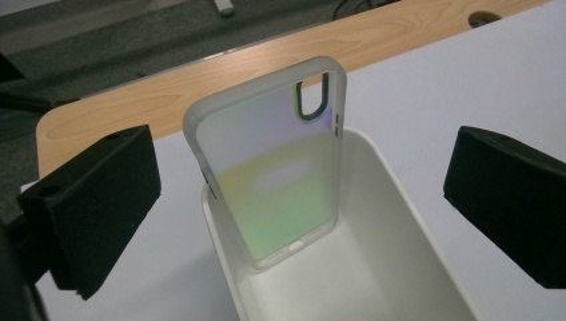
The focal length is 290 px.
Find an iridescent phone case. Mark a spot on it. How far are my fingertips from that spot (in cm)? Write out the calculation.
Where the fingertips would meet: at (295, 148), depth: about 10.8 cm
Iridescent phone case: at (264, 143), depth: about 14.3 cm
Ahead = object depth - fingertip depth = 14.3 - 10.8 = 3.5 cm
Right of the fingertips: about -1.4 cm
Down from the fingertips: about -0.4 cm
Total distance = sqrt(ahead^2 + right^2 + down^2) = sqrt(3.5^2 + (-1.4)^2 + (-0.4)^2) = 3.8 cm
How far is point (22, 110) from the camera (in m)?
1.008
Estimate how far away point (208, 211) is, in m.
0.141
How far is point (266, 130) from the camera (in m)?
0.136
